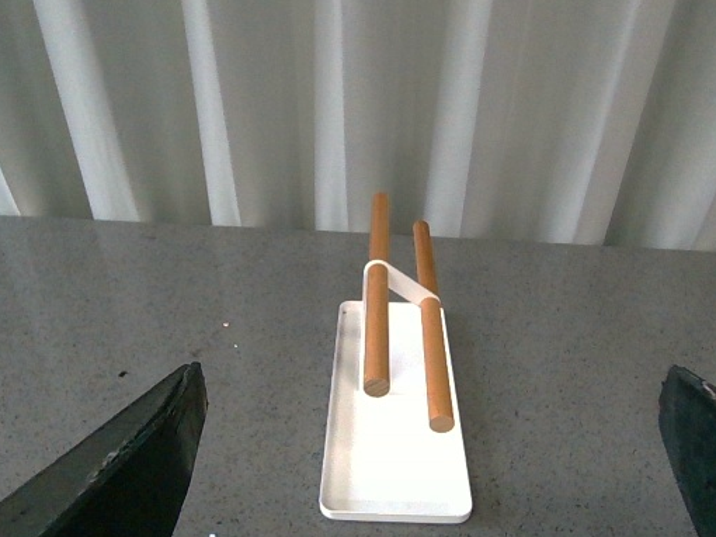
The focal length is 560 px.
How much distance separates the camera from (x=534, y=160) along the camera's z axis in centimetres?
69.6

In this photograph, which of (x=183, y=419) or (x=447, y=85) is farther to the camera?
(x=447, y=85)

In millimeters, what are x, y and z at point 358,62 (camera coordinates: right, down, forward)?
(1, -226, 616)

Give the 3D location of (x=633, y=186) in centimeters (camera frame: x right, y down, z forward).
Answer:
(36.2, -10.8, 72.0)

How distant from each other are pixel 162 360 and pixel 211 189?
0.28 meters

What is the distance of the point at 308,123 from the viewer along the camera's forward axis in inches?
27.01

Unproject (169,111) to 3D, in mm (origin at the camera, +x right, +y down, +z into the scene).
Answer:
(-237, -196, 708)

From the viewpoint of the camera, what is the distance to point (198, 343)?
1.767ft

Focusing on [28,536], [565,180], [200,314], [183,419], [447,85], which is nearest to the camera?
[28,536]

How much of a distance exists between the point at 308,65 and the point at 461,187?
0.762 ft

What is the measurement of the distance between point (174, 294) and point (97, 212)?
0.773 feet

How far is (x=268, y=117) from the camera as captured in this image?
0.69m

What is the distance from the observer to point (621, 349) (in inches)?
21.49

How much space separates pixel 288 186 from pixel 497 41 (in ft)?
1.05

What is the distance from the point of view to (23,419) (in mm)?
456

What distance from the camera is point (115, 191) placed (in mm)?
731

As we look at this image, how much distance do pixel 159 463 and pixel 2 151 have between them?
767 millimetres

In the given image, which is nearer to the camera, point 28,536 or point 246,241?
point 28,536

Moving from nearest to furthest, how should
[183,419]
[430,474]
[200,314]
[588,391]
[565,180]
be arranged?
[183,419] < [430,474] < [588,391] < [200,314] < [565,180]

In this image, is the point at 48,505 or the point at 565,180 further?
the point at 565,180

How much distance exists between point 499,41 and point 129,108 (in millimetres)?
439

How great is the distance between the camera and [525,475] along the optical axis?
0.41 meters

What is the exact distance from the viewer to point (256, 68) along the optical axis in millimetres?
645
